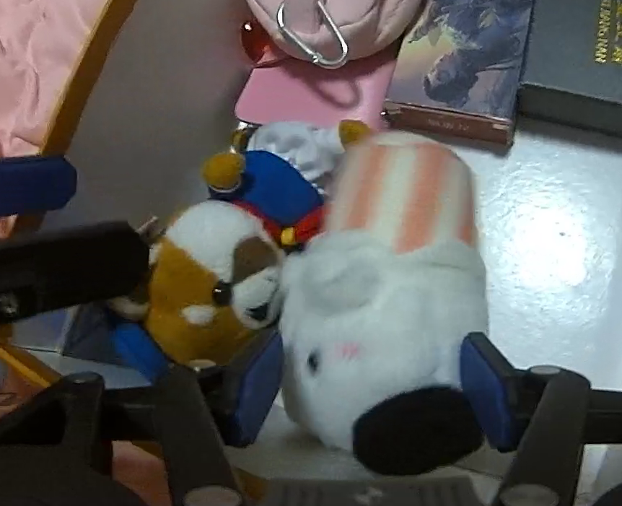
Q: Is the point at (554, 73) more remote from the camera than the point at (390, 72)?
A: No
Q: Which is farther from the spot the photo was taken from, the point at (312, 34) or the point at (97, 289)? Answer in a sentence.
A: Seen from the camera, of the point at (312, 34) and the point at (97, 289) the further one is the point at (312, 34).
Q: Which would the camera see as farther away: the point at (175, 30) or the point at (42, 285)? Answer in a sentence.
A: Comparing the point at (175, 30) with the point at (42, 285), the object at greater depth is the point at (175, 30).
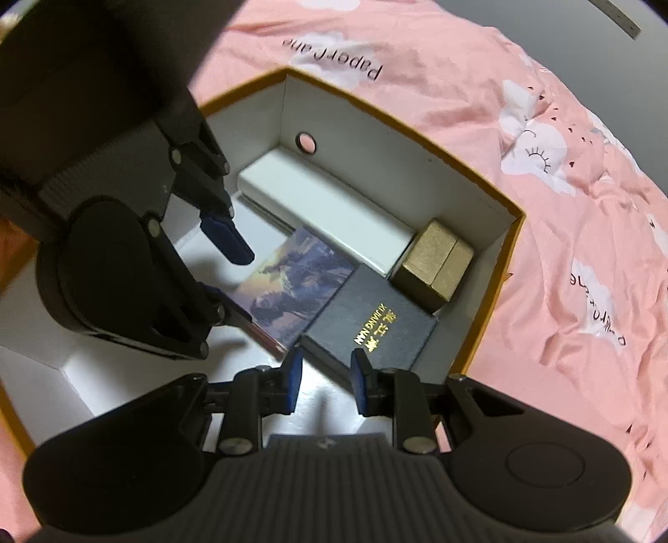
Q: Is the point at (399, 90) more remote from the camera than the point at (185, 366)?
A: Yes
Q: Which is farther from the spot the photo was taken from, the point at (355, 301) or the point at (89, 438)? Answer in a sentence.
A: Seen from the camera, of the point at (355, 301) and the point at (89, 438) the further one is the point at (355, 301).
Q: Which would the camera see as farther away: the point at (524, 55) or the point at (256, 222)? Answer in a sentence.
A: Comparing the point at (524, 55) with the point at (256, 222), the object at greater depth is the point at (524, 55).
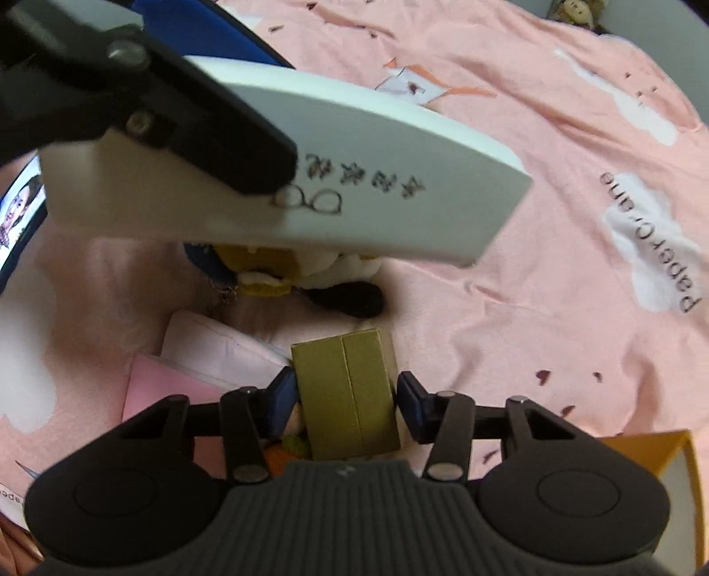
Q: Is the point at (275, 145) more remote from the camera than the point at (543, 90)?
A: No
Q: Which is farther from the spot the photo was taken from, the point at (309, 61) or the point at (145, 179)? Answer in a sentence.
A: Seen from the camera, of the point at (309, 61) and the point at (145, 179) the further one is the point at (309, 61).
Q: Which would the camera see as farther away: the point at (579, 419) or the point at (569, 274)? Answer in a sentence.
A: Comparing the point at (579, 419) with the point at (569, 274), the object at greater depth is the point at (569, 274).
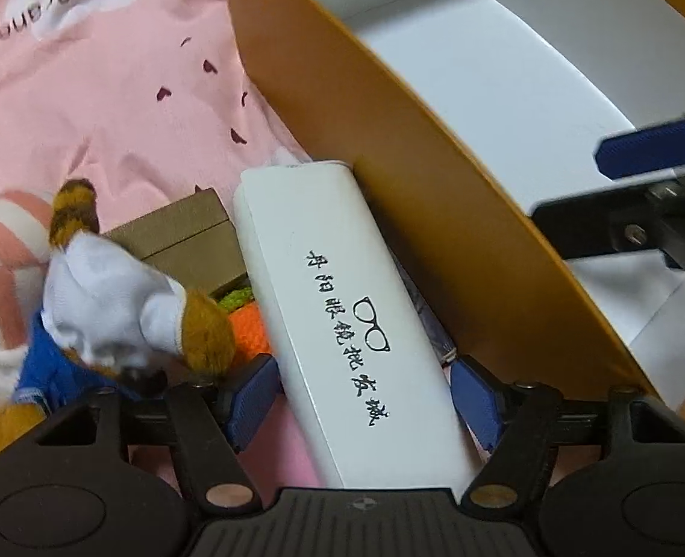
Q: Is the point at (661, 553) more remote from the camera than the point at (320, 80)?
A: No
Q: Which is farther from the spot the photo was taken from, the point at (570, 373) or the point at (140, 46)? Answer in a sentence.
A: Seen from the camera, of the point at (570, 373) and the point at (140, 46) the further one is the point at (140, 46).
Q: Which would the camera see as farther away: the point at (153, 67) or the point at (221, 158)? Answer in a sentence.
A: Comparing the point at (153, 67) with the point at (221, 158), the object at greater depth is the point at (153, 67).
